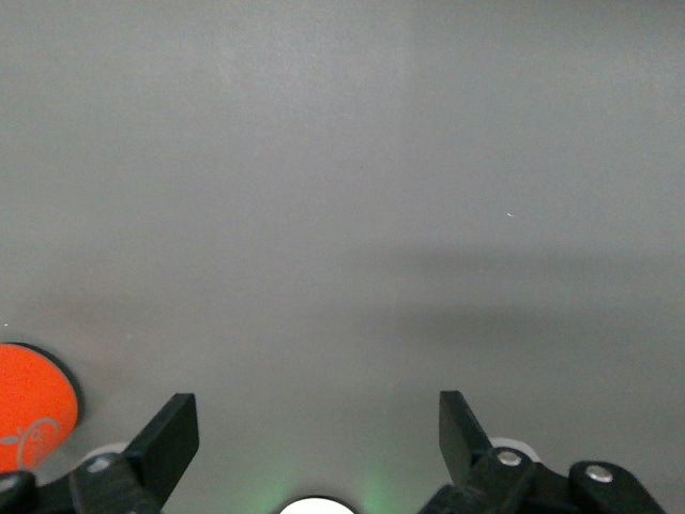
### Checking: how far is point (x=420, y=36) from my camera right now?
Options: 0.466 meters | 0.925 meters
0.466 meters

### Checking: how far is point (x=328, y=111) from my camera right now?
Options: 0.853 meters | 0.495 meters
0.495 meters

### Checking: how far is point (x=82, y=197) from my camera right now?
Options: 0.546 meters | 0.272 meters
0.546 meters

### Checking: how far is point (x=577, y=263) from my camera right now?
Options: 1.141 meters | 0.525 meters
0.525 meters

